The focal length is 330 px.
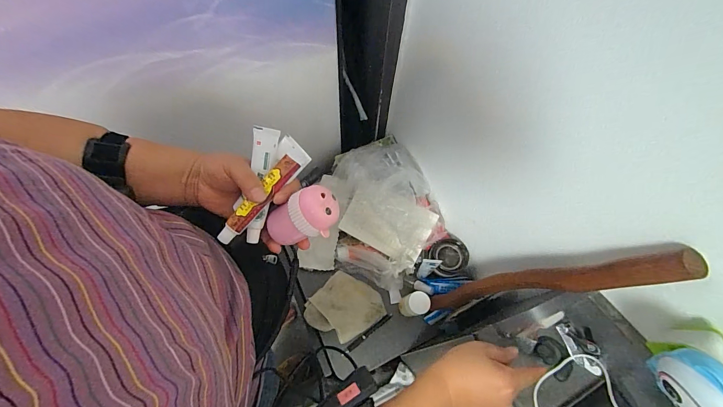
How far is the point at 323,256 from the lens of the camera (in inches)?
30.82

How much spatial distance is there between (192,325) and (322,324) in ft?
1.740

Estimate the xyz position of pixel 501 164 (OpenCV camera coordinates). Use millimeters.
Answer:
(317, -88, 753)

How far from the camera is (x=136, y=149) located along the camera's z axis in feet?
1.152

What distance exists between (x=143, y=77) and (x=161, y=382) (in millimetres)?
455

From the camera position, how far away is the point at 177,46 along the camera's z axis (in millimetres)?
469

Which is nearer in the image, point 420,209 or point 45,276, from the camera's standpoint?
point 45,276

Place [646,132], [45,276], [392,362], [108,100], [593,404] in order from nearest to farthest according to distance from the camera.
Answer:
1. [45,276]
2. [108,100]
3. [593,404]
4. [646,132]
5. [392,362]

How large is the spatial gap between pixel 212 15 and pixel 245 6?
0.048m

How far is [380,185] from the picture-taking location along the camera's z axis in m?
0.744

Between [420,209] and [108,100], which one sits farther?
[420,209]

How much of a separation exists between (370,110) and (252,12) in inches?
16.05

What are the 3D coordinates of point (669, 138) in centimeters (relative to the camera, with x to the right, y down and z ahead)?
(54.5, -11.5, 59.3)

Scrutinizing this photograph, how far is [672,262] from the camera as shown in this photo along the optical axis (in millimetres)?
311

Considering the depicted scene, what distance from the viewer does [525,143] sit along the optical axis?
0.712 meters

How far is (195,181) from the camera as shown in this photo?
0.365 metres

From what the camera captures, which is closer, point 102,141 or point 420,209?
point 102,141

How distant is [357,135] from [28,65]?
25.25 inches

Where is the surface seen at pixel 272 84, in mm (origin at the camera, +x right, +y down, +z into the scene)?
(-160, -213, 584)

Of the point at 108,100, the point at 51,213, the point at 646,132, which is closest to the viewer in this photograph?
the point at 51,213

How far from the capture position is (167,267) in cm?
26.0

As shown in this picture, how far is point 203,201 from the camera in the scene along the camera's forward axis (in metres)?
0.377

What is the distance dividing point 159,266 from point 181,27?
1.200 ft
